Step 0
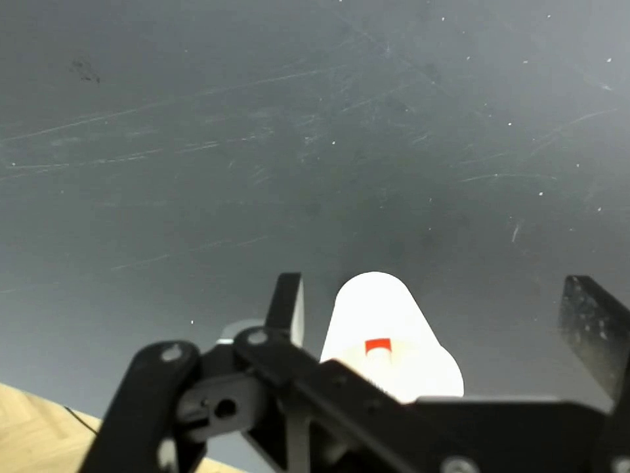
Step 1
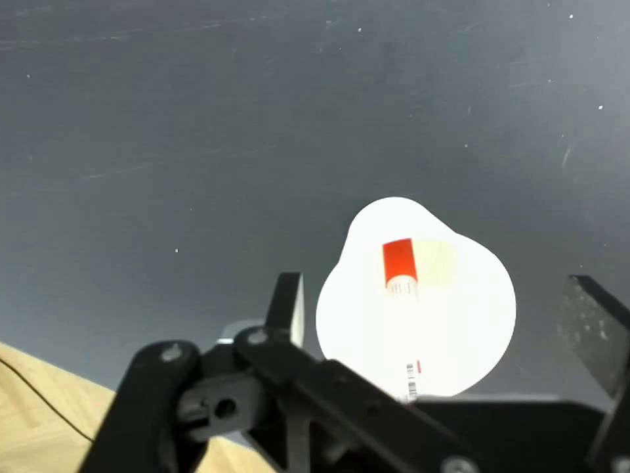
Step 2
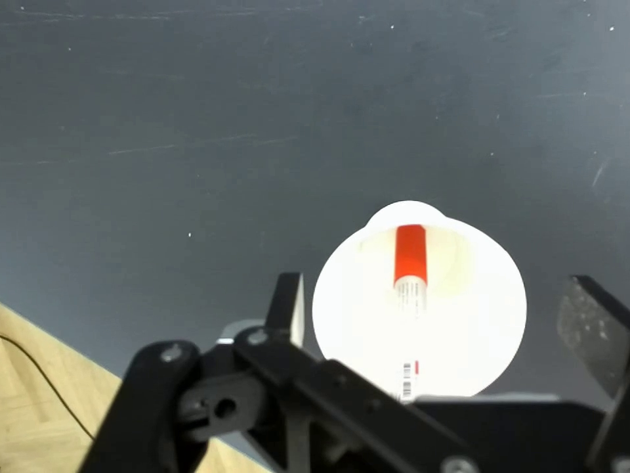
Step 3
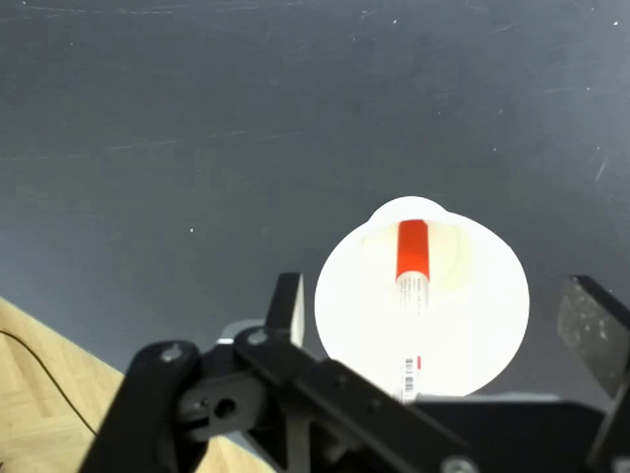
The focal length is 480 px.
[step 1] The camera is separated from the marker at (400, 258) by 11 inches.
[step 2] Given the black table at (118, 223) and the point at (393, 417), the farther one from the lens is the black table at (118, 223).
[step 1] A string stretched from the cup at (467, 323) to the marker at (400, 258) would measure 2 inches.
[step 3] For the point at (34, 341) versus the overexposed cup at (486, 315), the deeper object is the point at (34, 341).
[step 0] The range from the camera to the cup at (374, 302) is 12 inches.
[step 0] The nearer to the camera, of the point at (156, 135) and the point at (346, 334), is the point at (346, 334).
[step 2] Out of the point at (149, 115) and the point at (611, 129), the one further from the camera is the point at (149, 115).
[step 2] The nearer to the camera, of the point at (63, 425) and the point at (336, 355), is the point at (336, 355).
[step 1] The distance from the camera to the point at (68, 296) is 14 inches.
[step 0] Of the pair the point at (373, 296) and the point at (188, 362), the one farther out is the point at (373, 296).
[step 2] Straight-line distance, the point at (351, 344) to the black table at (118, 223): 8 inches.
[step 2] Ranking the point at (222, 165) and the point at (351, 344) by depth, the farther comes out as the point at (222, 165).
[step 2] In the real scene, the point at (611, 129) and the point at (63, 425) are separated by 59 inches, point to point.
